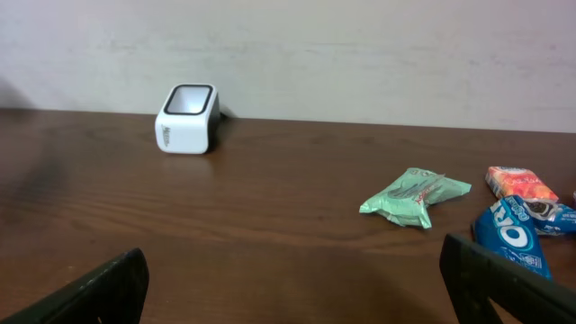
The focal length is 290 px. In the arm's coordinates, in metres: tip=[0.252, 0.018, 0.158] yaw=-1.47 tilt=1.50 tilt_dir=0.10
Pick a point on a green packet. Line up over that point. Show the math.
Green packet: pixel (416, 197)
Spot straight below the gripper: below the picture
Gap right in the picture ≈ 0.151 m
Gap up in the picture ≈ 0.211 m
Picture right, in the arm's axes = (cos(yaw), sin(yaw)) = (cos(-1.47), sin(-1.47)) = (0.101, -0.995)
Picture up, in the arm's axes = (-sin(yaw), cos(yaw)) = (0.995, 0.101)
Move = gap right · picture right + gap up · picture up = 0.151 · (0.101, -0.995) + 0.211 · (0.995, 0.101) = (0.225, -0.129) m
Target = tip + move = (0.252, 0.018) + (0.225, -0.129) = (0.477, -0.111) m
Length of the move = √(0.225² + (-0.129)²) = 0.259 m
Lined up before the move (within 0.02 m)? 0.259 ≥ 0.02, so no
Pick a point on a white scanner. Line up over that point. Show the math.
White scanner: pixel (188, 121)
Spot straight below the gripper: below the picture
Gap right in the picture ≈ -0.154 m
Gap up in the picture ≈ 0.364 m
Picture right, in the arm's axes = (cos(yaw), sin(yaw)) = (cos(-1.47), sin(-1.47)) = (0.101, -0.995)
Picture up, in the arm's axes = (-sin(yaw), cos(yaw)) = (0.995, 0.101)
Move = gap right · picture right + gap up · picture up = -0.154 · (0.101, -0.995) + 0.364 · (0.995, 0.101) = (0.347, 0.190) m
Target = tip + move = (0.252, 0.018) + (0.347, 0.190) = (0.599, 0.208) m
Length of the move = √(0.347² + 0.190²) = 0.396 m
Lined up before the move (within 0.02 m)? 0.396 ≥ 0.02, so no
